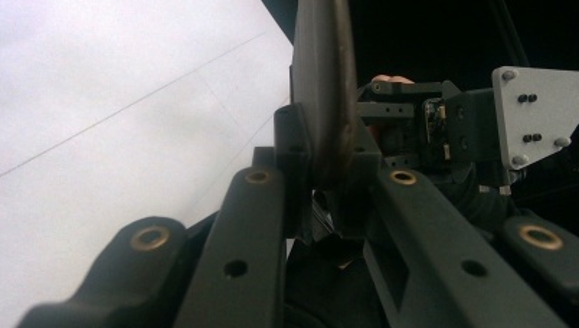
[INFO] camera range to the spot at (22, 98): 8 inches
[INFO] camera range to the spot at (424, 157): 8 inches
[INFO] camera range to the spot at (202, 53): 13 inches
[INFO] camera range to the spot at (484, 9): 34 inches
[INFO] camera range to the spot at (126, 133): 9 inches
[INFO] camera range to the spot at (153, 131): 10 inches
